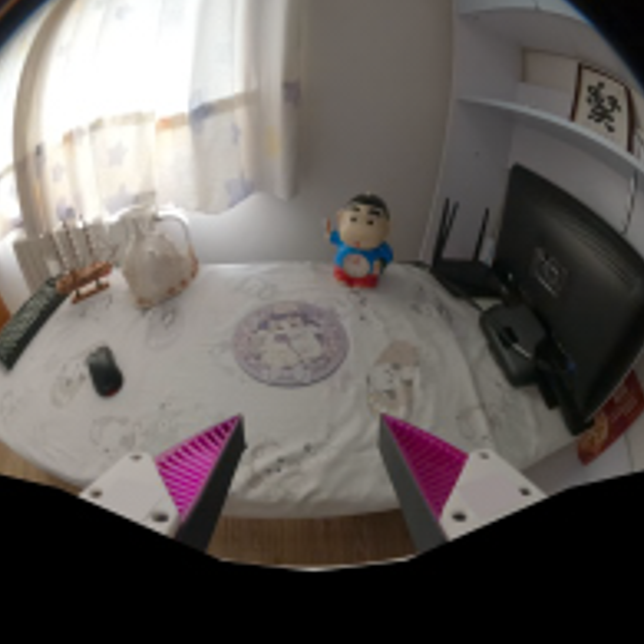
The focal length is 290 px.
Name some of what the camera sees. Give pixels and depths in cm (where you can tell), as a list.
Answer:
- monitor [572,285]
- table [275,404]: 46.0 cm
- figurine [361,242]: 60.2 cm
- round plate [285,345]: 55.5 cm
- small dark cup [104,371]: 42.0 cm

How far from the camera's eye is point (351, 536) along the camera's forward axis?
91.9 centimetres

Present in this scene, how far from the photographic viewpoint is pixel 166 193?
0.72 m

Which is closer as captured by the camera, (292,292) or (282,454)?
(282,454)

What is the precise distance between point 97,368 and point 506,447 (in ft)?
2.55

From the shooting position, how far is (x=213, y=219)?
34.29 inches

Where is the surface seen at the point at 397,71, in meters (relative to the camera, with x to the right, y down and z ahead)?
(0.231, -0.728, 0.573)

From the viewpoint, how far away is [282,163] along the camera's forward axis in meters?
0.71

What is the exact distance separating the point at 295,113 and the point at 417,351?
0.66 m

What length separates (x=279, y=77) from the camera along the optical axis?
1.740 feet

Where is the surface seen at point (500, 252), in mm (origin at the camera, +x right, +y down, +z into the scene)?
(468, -175, 635)

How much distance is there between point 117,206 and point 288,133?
609 millimetres

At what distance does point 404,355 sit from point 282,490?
0.35 meters

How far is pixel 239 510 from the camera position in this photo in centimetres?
33.1

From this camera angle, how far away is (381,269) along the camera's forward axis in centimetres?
66.6

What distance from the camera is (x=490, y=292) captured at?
28.90 inches

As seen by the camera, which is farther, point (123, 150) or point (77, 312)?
point (123, 150)

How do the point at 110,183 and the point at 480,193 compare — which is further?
the point at 480,193
